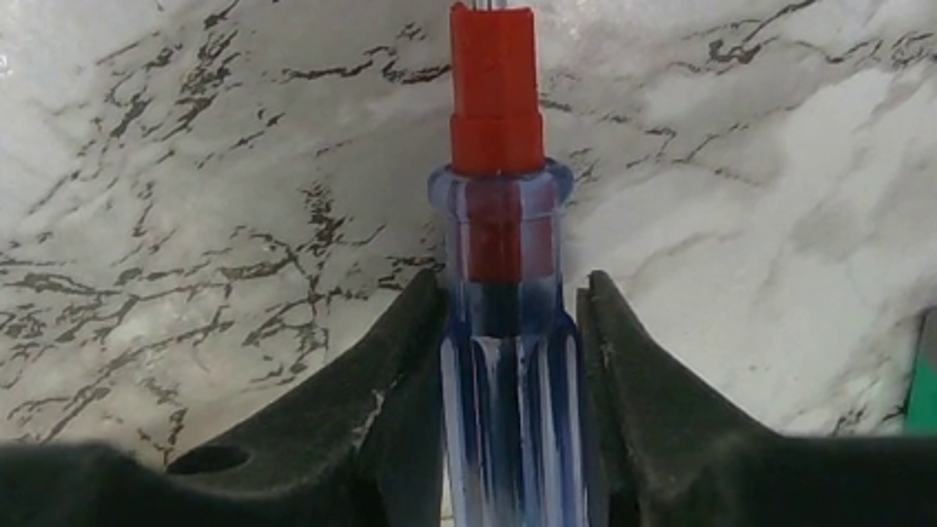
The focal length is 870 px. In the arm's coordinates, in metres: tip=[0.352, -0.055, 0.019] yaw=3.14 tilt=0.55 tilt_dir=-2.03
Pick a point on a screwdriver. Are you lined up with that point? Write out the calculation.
Screwdriver: pixel (515, 395)
Where the gripper would land: (529, 292)
Error right in the picture ≈ -0.007 m
Error up in the picture ≈ -0.004 m
Picture right, in the arm's axes = (cos(yaw), sin(yaw)) = (cos(3.14), sin(3.14)) = (-1.000, 0.002)
Picture up, in the arm's axes = (-sin(yaw), cos(yaw)) = (-0.002, -1.000)
Move = error right * picture right + error up * picture up = -0.007 * (-1.000, 0.002) + (-0.004) * (-0.002, -1.000) = (0.007, 0.004) m
Target = tip + move = (0.352, -0.055) + (0.007, 0.004) = (0.359, -0.051) m
Length of the move = sqrt(0.007^2 + 0.004^2) = 0.008 m
Lined up (within 0.02 m)? 0.008 < 0.02, so yes
